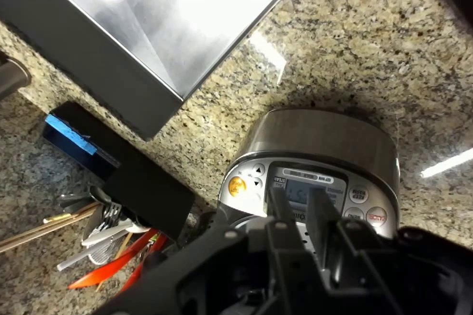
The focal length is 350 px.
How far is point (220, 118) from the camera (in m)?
0.562
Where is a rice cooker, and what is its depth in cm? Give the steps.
Pixel: (311, 147)
Opposite edges: (236, 156), (398, 202)
Size in pixels = sqrt((398 - 236)**2 + (202 - 156)**2) = 168 px
Actual size ~ 18.8 cm
Distance = focal length * actual size / size in pixels = 350 * 18.8 / 168 = 39.2 cm
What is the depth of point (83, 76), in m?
0.628
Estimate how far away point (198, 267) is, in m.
0.109
